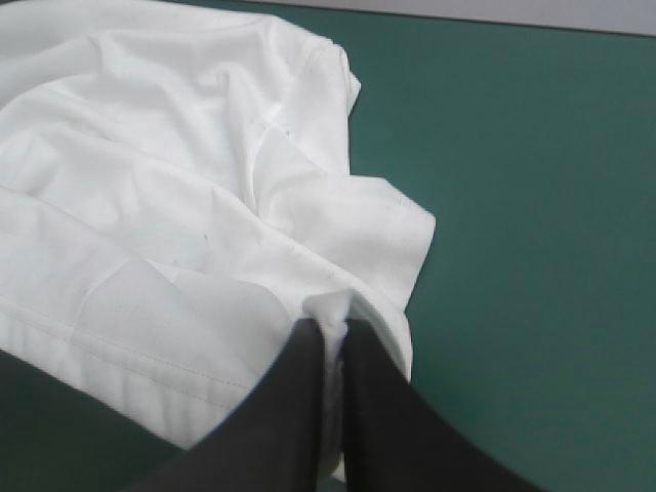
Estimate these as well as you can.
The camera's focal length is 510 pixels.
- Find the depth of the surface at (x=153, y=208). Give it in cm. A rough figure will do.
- Around 31 cm.
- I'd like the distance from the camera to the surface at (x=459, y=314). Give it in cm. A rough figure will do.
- Around 28 cm.
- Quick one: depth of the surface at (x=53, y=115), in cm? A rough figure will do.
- Around 34 cm.
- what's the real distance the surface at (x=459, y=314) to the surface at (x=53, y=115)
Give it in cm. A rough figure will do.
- Around 29 cm.
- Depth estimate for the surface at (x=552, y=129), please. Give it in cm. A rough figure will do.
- Around 31 cm.
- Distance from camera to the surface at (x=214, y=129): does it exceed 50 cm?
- No.
